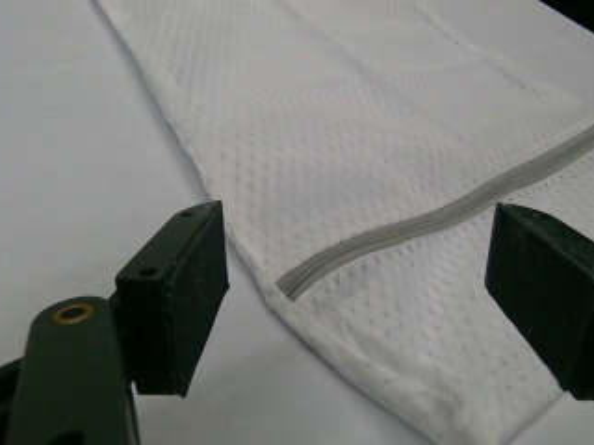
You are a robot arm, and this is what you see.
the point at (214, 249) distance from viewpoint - 0.093 m
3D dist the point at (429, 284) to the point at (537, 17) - 0.434 m
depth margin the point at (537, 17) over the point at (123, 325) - 0.374 m
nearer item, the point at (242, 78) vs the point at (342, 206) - the point at (342, 206)
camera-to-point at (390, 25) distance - 0.343 m
